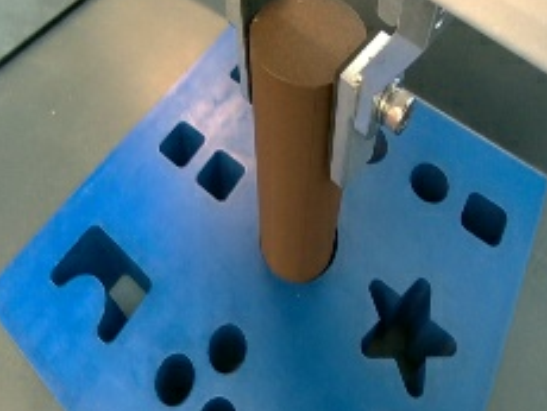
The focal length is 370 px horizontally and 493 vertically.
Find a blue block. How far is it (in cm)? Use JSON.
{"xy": [205, 374], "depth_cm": 17.4}
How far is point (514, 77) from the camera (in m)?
0.261
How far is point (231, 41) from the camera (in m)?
0.278
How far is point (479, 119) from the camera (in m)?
0.294
